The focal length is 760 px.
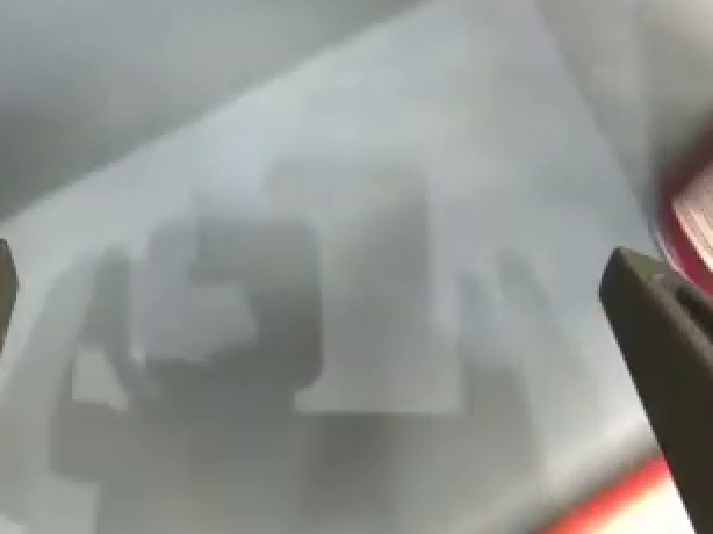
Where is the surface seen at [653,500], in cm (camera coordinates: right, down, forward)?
(7.1, 5.6, 19.1)

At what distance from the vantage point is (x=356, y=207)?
21.4 cm

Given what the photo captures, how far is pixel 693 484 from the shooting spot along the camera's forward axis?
105 mm

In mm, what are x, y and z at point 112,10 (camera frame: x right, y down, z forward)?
(-78, -82, 238)

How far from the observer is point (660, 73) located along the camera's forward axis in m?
0.235

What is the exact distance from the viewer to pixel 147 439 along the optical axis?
0.185 metres

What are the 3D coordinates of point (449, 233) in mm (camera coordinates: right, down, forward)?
(24, -9, 212)

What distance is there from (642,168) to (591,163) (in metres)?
0.014

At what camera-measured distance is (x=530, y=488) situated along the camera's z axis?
0.609 ft

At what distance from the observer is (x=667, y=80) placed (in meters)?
0.234

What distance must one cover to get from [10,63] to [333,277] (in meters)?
0.123

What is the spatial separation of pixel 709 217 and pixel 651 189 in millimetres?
35

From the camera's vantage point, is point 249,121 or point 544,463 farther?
point 249,121

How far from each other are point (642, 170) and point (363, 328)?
90 mm

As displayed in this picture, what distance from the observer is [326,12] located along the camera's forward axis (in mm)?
241

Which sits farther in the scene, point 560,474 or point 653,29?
point 653,29

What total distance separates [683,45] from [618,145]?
0.041 m

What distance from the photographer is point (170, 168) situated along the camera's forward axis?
0.217 metres

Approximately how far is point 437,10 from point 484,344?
108 millimetres

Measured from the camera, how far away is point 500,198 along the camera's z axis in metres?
0.217
